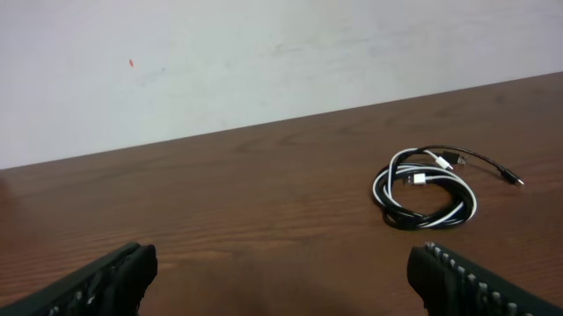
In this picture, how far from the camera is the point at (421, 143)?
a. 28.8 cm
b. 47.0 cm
b
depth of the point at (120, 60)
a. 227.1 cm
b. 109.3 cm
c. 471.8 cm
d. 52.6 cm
d
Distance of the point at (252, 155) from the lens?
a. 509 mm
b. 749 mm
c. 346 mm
a
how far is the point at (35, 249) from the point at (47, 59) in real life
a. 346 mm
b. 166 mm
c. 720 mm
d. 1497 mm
a
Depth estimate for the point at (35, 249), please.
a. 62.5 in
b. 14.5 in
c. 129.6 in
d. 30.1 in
b
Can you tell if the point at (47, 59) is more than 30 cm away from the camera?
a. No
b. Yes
b
